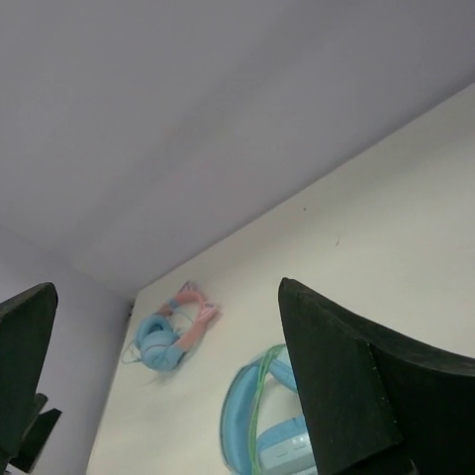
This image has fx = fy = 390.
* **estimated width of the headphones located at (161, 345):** 19cm
